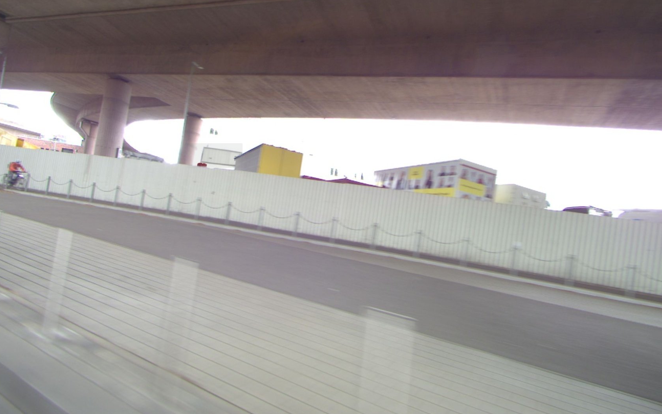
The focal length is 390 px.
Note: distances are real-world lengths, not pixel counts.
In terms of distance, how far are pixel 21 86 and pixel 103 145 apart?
21.5 meters

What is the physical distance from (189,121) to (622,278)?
38.1m

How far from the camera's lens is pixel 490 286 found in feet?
33.6

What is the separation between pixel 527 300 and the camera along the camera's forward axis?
906 centimetres

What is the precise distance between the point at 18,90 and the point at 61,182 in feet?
109

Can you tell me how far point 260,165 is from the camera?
2188 centimetres

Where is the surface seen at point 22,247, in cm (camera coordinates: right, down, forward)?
(-599, 75, 742)

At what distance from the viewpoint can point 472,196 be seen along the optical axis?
18337mm

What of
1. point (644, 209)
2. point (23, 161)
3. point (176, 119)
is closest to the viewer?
point (644, 209)

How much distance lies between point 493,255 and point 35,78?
1788 inches

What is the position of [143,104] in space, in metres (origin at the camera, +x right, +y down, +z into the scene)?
(-20.86, -10.87, 42.80)

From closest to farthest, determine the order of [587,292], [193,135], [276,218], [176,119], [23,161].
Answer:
1. [587,292]
2. [276,218]
3. [23,161]
4. [193,135]
5. [176,119]

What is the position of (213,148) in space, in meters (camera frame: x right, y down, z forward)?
(-22.56, -10.64, 73.94)

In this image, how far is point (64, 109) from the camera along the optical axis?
219ft

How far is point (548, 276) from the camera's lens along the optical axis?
15.3 metres

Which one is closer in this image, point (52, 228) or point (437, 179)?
point (52, 228)

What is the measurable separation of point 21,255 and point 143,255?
2.00 m

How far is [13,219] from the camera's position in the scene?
10774 millimetres

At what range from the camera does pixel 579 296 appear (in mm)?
10705

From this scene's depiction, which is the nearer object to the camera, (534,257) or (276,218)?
(534,257)

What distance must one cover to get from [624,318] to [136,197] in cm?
2187

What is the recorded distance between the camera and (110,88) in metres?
32.0

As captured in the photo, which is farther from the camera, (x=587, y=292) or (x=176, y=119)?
(x=176, y=119)
